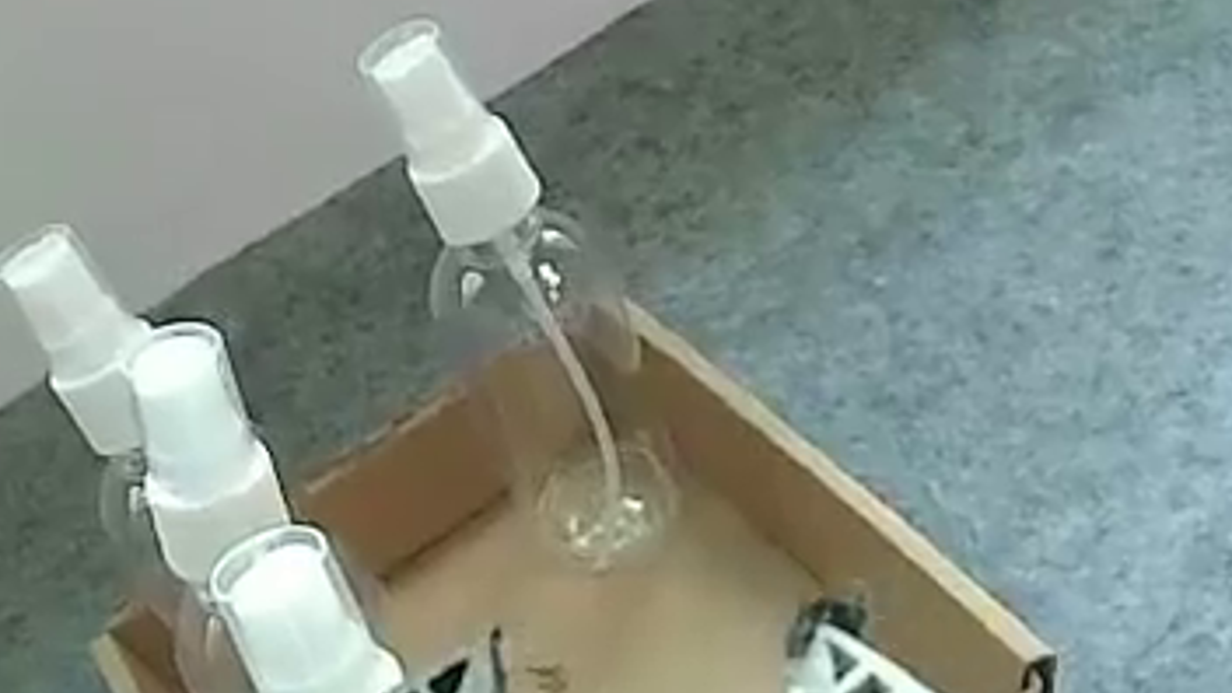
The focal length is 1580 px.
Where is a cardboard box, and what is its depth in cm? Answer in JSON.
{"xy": [652, 673], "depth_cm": 36.4}
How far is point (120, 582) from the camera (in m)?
0.431
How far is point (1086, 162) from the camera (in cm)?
44.1
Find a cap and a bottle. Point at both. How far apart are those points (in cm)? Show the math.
Cap: pixel (470, 176), depth: about 30.8 cm
Bottle: pixel (526, 299), depth: about 33.4 cm
Offset across the image: about 2.4 cm
Depth offset = 33.4 - 30.8 = 2.6 cm
Distance = sqrt(offset across the image^2 + depth offset^2) = sqrt(2.4^2 + 2.6^2) = 3.5 cm
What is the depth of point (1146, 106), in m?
0.449
